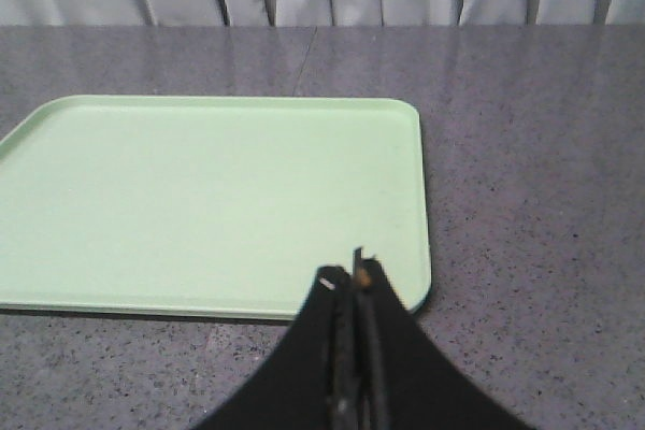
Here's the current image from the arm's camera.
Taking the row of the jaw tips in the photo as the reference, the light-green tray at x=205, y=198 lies above it.
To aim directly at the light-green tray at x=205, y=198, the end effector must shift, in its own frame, down.
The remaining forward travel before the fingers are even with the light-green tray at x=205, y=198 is 28.2 cm.
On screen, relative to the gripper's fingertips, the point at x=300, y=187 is higher.
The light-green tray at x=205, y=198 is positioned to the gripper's left.
